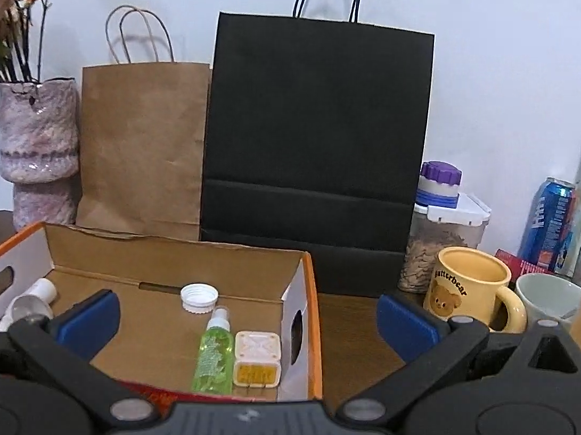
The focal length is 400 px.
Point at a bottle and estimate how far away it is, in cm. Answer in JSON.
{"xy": [214, 367], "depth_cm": 30.0}
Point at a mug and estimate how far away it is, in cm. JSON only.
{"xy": [468, 283], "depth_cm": 37.2}
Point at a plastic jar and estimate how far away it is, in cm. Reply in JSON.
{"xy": [439, 228], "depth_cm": 45.0}
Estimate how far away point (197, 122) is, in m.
0.514
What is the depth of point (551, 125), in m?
0.481
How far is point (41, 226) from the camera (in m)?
0.443
